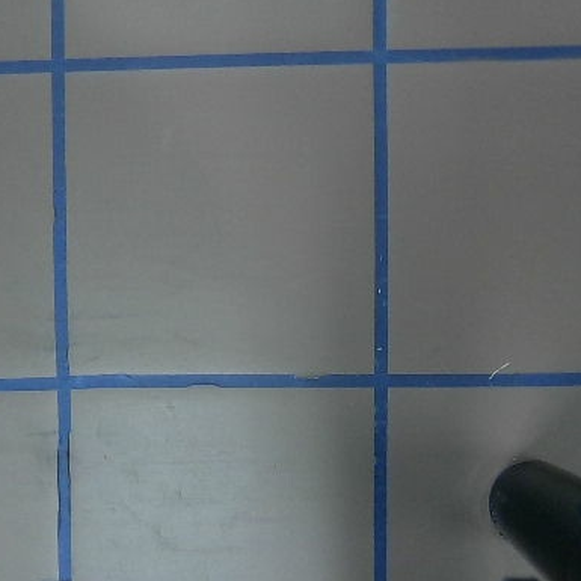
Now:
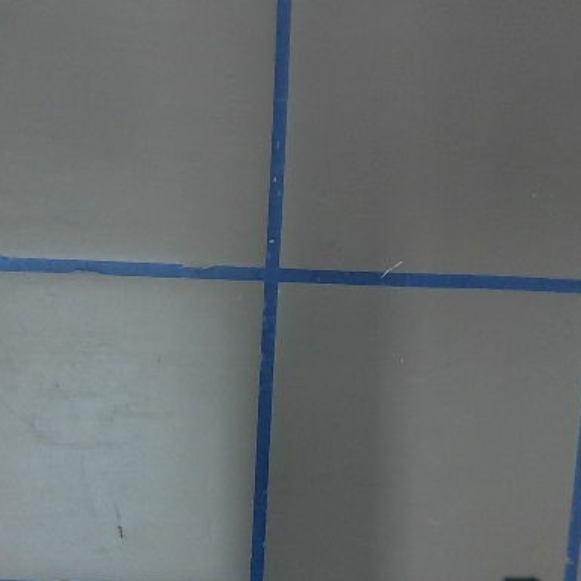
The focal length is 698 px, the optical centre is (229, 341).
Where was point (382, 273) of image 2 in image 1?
[490, 375]
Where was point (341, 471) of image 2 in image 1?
[459, 570]
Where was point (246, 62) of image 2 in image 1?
[347, 185]
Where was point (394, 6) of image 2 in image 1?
[486, 124]
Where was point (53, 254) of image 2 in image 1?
[173, 370]
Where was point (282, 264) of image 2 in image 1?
[391, 370]
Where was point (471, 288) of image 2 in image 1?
[579, 386]
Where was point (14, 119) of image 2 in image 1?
[135, 250]
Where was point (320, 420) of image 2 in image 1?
[436, 520]
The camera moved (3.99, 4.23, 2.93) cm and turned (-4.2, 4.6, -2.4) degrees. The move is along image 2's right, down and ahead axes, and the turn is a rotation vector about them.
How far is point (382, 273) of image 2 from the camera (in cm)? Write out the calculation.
Match in image 1: (490, 375)
Lens distortion: small
Corrected for the turn = (490, 375) rotated by (4.2, -4.6, 2.4) degrees = (427, 333)
Parallax in y = 333 - 273 = 60 px
Pixels from centre = 333 - 341 = -8 px
Depth = (focal length * move down - pixels from centre * move ahead) / parallax = (698 * 4.23 - (-8) * 2.93) / 60 = (2952.54 - (-23.44)) / 60 = 2975.98 / 60 = 49.6 cm
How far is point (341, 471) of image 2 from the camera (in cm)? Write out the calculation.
Match in image 1: (459, 570)
Lens distortion: small
Corrected for the turn = (459, 570) rotated by (4.2, -4.6, 2.4) degrees = (386, 518)
Parallax in y = 518 - 471 = 47 px
Pixels from centre = 518 - 341 = 177 px
Depth = (focal length * move down - pixels from centre * move ahead) / parallax = (698 * 4.23 - 177 * 2.93) / 47 = (2952.54 - 518.61) / 47 = 2433.93 / 47 = 51.8 cm
